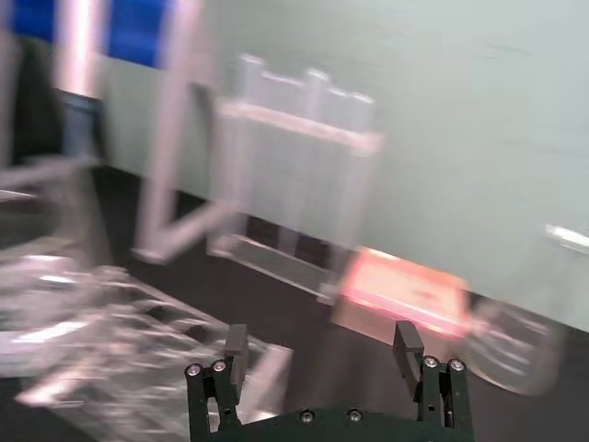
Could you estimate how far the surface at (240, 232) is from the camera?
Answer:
It's about 49.6 centimeters away.
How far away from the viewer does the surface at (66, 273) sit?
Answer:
The depth is 32.7 centimeters.
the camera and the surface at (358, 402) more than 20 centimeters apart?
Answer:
yep
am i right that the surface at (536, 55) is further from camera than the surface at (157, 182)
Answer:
yep
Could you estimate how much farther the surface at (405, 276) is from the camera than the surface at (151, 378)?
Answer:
It's 9.7 centimeters deeper.
